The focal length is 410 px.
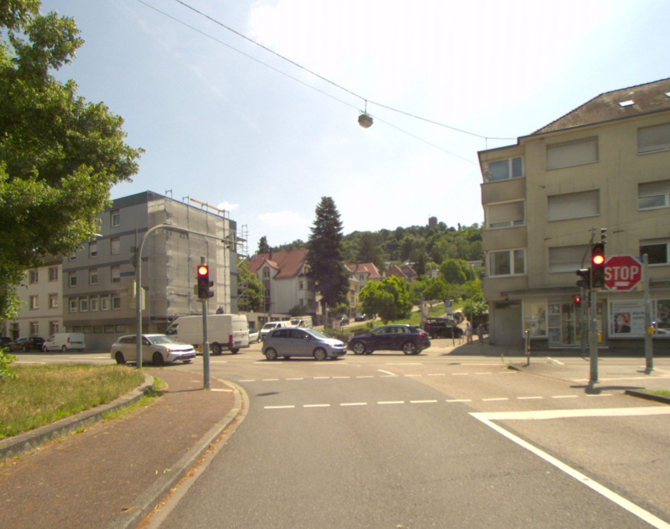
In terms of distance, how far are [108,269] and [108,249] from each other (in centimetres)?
201

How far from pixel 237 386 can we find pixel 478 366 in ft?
28.2

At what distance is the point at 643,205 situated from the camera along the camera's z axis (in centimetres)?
2694

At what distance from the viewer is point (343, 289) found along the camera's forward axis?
229 ft

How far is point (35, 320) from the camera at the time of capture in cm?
4592

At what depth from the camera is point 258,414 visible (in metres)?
7.55

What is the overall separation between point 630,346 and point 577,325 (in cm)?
509

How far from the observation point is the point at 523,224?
2591 centimetres

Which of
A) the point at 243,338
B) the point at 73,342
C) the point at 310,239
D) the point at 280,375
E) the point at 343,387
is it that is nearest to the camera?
the point at 343,387

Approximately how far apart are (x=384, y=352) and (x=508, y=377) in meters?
11.2

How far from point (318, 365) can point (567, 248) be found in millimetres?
16401

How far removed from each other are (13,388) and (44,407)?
10.6ft

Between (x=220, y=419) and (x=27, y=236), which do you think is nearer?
(x=220, y=419)

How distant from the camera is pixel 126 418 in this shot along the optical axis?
22.4ft

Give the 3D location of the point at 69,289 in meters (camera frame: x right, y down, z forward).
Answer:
(-28.28, 2.71, 42.90)

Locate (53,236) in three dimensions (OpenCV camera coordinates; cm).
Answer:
(-639, -61, 931)

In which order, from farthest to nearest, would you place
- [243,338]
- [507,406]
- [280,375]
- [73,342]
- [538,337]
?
1. [73,342]
2. [243,338]
3. [538,337]
4. [280,375]
5. [507,406]

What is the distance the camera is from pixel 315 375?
526 inches

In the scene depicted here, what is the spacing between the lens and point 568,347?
74.5ft

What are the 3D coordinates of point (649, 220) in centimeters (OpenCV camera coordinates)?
(1645, -213, 2259)

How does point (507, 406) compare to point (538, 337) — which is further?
point (538, 337)

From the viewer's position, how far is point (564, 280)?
77.6ft

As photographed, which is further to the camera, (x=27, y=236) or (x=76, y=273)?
(x=76, y=273)
